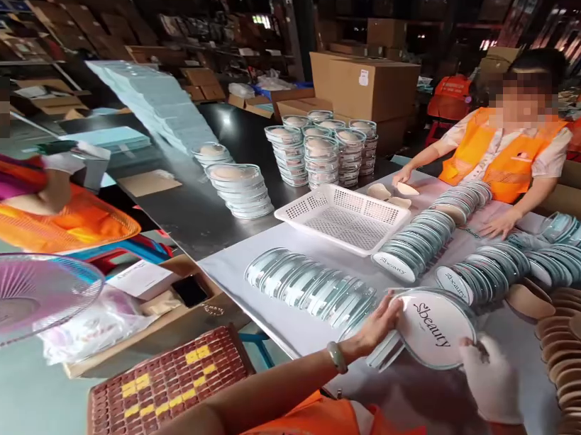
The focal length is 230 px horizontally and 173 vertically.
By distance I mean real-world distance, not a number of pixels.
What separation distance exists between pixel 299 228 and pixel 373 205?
1.018ft

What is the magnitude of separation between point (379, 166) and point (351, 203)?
1.984 metres

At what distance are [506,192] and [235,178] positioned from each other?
1146 mm

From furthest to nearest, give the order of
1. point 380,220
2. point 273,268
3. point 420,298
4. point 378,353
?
1. point 380,220
2. point 273,268
3. point 378,353
4. point 420,298

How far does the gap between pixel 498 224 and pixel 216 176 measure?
1065 millimetres

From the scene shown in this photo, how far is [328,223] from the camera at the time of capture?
0.957m

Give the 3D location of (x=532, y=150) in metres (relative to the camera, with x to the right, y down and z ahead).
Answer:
(0.866, -0.344, 0.598)

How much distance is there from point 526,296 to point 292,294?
25.26 inches

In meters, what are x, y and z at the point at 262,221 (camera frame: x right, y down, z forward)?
(-0.111, 0.026, 1.132)

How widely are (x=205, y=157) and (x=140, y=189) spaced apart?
0.364 metres

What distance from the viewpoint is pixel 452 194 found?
0.787 meters

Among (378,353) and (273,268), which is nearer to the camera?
(378,353)

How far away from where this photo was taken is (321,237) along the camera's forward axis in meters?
0.856

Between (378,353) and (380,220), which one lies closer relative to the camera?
(378,353)

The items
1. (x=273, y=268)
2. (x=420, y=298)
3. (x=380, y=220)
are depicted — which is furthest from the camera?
(x=380, y=220)

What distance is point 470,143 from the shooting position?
77.8cm

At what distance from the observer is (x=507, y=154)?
0.669m

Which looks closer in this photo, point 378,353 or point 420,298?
point 420,298

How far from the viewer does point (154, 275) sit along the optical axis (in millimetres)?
1162

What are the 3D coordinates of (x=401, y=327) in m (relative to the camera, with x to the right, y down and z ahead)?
(0.189, 0.266, 0.359)

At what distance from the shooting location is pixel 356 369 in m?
0.496

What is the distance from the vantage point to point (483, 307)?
50.5 cm

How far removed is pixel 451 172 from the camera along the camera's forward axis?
0.933 m
